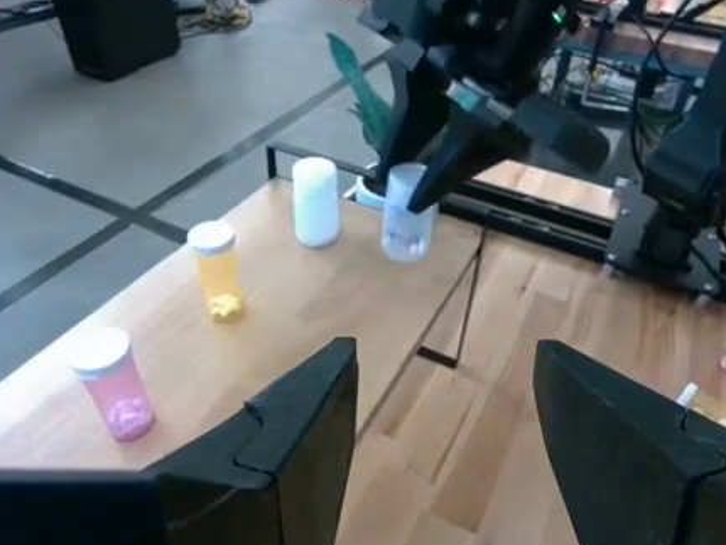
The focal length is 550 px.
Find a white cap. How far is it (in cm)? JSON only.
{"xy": [210, 238], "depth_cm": 32.5}
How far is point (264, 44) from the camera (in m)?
3.607
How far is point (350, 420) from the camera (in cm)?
9.6
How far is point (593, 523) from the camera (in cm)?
8.1
